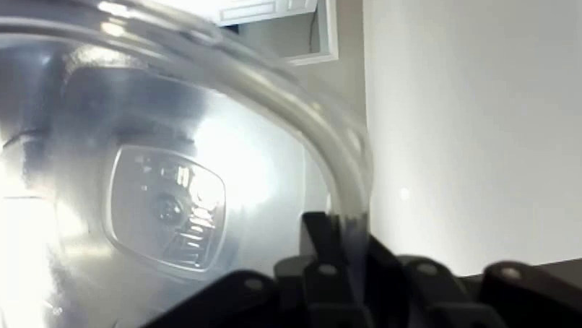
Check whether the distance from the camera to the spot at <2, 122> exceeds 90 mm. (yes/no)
yes
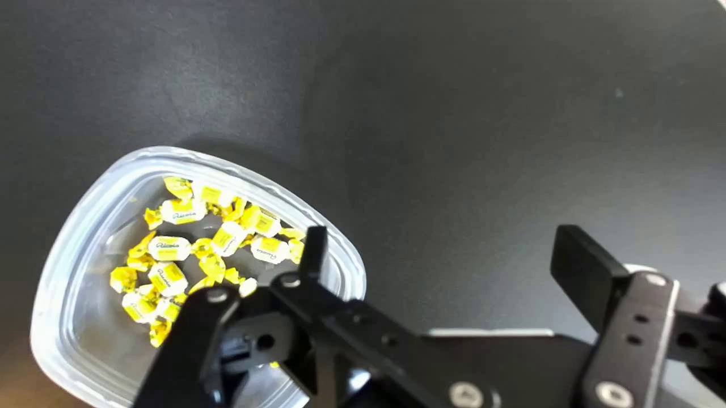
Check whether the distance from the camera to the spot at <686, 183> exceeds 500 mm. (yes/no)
no
